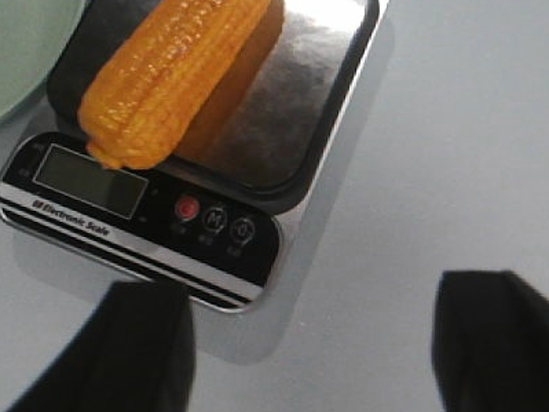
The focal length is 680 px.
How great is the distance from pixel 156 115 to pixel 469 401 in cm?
21.6

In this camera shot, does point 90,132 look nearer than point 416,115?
Yes

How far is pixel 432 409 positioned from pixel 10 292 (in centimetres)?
21.2

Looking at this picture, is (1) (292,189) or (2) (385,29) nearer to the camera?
(1) (292,189)

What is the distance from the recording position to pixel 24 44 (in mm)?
379

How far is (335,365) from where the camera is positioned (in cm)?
32.5

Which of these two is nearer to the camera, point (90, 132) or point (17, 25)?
point (90, 132)

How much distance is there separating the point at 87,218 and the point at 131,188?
0.98 inches

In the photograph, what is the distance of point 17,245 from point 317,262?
154mm

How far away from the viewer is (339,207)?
13.55 inches

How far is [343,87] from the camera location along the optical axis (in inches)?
13.05

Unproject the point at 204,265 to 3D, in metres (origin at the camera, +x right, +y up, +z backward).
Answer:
(-0.032, -0.027, -0.320)

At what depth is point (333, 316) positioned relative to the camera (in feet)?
1.083

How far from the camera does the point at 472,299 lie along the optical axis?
0.370ft

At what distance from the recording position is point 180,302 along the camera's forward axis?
116 mm

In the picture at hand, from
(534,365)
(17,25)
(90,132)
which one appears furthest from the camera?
(17,25)

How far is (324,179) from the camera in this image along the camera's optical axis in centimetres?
34.9

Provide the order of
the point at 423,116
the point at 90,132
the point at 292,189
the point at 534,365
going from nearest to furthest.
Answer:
the point at 534,365 < the point at 90,132 < the point at 292,189 < the point at 423,116

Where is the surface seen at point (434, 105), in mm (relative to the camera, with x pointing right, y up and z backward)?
(85, 53, -355)

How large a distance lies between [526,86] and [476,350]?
0.936 feet

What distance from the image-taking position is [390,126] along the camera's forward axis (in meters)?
0.354

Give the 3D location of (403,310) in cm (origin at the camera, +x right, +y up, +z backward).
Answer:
(6.2, -5.0, -32.8)

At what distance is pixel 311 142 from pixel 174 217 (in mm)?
75
